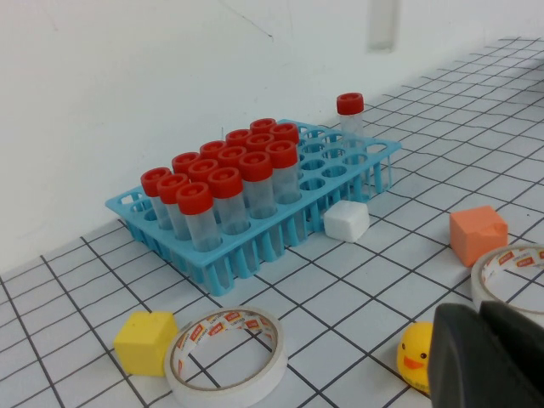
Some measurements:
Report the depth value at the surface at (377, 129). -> about 74.8 centimeters
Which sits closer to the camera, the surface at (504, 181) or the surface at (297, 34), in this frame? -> the surface at (504, 181)
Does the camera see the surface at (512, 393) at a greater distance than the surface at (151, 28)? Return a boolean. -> false
